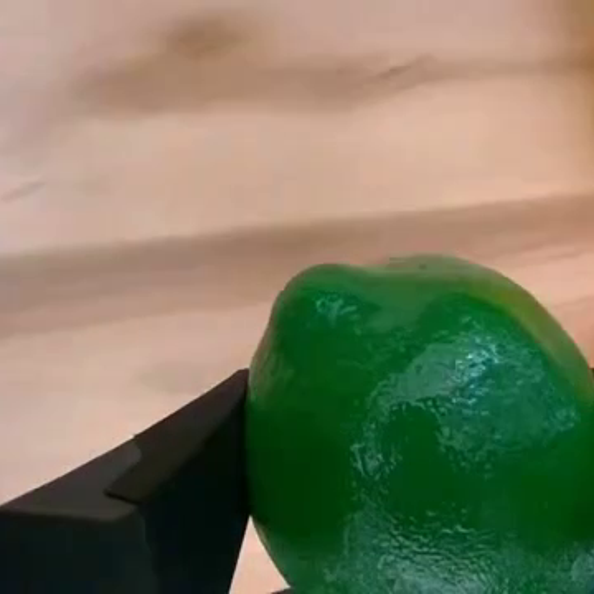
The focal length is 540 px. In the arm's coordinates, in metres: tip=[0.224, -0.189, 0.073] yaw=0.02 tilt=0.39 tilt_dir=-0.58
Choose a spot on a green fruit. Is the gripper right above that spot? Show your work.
Green fruit: at (426, 443)
Where the gripper would land: (416, 395)
Gap right in the picture ≈ -0.012 m
Gap up in the picture ≈ 0.019 m, after correcting for the viewing angle (in raw pixels, the point is below the landing spot)
Picture right, in the arm's axes = (cos(yaw), sin(yaw)) = (cos(0.02), sin(0.02)) = (1.000, 0.020)
Picture up, in the arm's axes = (-sin(yaw), cos(yaw)) = (-0.020, 1.000)
Move = gap right · picture right + gap up · picture up = -0.012 · (1.000, 0.020) + 0.019 · (-0.020, 1.000) = (-0.012, 0.019) m
Goal = tip + move = (0.224, -0.189) + (-0.012, 0.019) = (0.212, -0.170) m
Length of the move = √((-0.012)² + 0.019²) = 0.022 m
Lined up (within 0.02 m)? 0.022 ≥ 0.02, so no
